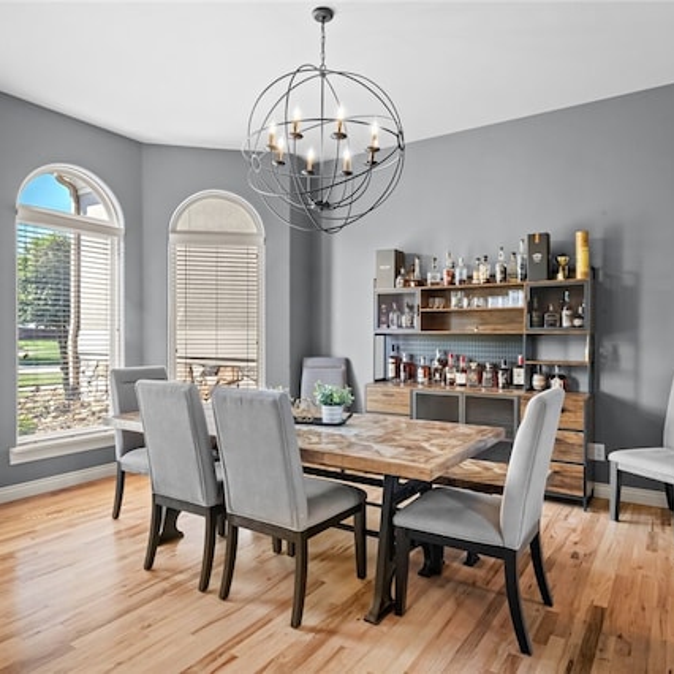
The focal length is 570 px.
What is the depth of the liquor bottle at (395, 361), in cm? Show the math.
Opposite edges: (396, 343), (392, 380)
Physical size: about 33.2 cm
Size in pixels = sqrt((396 - 392)^2 + (380 - 343)^2) = 37 px
Depth = focal length * physical size / size in pixels = 570 * 33.2 / 37 = 511.5 cm
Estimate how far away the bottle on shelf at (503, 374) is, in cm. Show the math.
Opposite edges: (504, 359), (504, 389)
Physical size: about 23.3 cm
Size in pixels = 389 - 359 = 30 px
Depth = focal length * physical size / size in pixels = 570 * 23.3 / 30 = 442.7 cm
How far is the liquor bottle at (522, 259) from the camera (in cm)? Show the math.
Opposite edges: (522, 238), (522, 280)
Physical size: about 33.1 cm
Size in pixels = 280 - 238 = 42 px
Depth = focal length * physical size / size in pixels = 570 * 33.1 / 42 = 449.2 cm
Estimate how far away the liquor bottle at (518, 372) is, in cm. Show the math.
Opposite edges: (519, 354), (519, 387)
Physical size: about 25.9 cm
Size in pixels = 387 - 354 = 33 px
Depth = focal length * physical size / size in pixels = 570 * 25.9 / 33 = 447.4 cm
